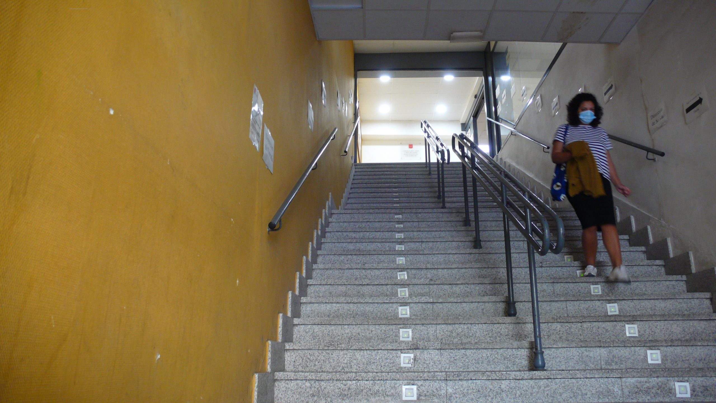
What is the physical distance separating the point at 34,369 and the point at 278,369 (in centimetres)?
164

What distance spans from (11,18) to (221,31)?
109 centimetres

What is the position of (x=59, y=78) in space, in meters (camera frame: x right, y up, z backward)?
(-0.58, 0.24, -0.92)

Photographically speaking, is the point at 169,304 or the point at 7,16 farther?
the point at 169,304

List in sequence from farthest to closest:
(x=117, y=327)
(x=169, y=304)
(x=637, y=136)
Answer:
(x=637, y=136) → (x=169, y=304) → (x=117, y=327)

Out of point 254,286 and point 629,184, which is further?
point 629,184

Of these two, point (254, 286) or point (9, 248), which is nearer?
point (9, 248)

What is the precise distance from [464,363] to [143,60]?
196cm

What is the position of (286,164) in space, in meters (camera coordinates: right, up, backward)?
(-0.44, 0.23, -2.94)

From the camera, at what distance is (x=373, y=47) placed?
9.34 metres

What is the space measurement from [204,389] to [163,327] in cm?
37

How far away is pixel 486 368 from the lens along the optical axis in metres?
2.35

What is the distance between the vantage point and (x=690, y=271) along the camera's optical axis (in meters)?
3.10

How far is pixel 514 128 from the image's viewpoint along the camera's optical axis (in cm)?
700

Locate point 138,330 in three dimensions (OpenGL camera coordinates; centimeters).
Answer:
(-54, -32, -117)

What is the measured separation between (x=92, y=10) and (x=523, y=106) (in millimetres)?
6410

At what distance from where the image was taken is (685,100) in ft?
10.5

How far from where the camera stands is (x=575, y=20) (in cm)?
402

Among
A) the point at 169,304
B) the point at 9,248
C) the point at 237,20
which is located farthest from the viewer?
the point at 237,20

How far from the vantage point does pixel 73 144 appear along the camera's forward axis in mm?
957

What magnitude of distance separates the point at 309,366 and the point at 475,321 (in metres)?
0.93

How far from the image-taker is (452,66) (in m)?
9.38

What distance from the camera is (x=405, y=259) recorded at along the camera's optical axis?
3629 millimetres
